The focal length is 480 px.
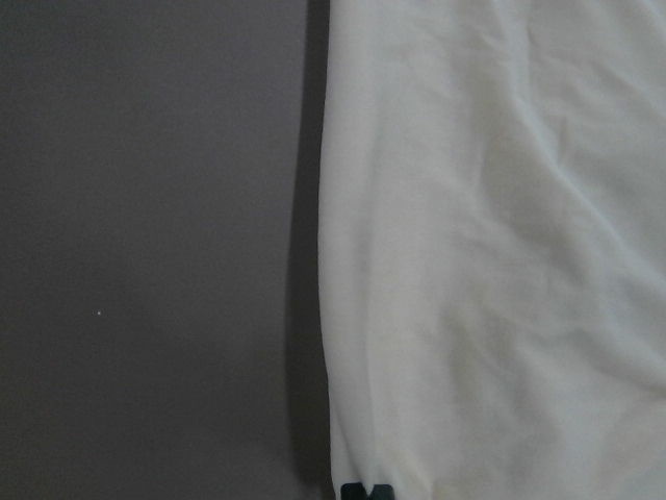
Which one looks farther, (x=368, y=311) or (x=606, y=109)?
(x=606, y=109)

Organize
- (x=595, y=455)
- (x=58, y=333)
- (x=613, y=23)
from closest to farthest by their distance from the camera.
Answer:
1. (x=58, y=333)
2. (x=595, y=455)
3. (x=613, y=23)

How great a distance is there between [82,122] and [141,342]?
72 mm

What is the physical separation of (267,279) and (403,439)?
69mm

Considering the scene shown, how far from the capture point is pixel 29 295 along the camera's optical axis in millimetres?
147

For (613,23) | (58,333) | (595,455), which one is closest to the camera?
(58,333)

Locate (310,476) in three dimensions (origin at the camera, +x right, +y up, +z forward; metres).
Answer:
(-0.008, -0.076, 0.164)

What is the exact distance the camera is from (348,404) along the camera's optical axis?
15.2 cm

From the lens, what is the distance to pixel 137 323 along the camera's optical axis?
0.154 meters

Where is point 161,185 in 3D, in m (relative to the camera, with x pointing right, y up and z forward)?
(-0.056, 0.022, 0.158)

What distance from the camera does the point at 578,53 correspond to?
0.187m

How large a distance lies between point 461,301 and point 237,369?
0.081 m

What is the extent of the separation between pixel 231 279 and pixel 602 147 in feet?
0.484

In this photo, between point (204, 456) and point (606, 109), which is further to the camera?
point (606, 109)

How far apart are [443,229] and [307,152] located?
0.183ft

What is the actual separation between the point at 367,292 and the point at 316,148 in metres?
0.053

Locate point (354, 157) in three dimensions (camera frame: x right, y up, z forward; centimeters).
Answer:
(0.7, 3.3, 16.8)

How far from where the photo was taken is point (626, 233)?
0.182 m

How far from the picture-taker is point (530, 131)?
17.8cm

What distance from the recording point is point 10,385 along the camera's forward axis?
0.145 m

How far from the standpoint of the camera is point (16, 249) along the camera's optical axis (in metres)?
0.147

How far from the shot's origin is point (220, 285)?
0.160 metres

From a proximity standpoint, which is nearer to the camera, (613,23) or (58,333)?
(58,333)
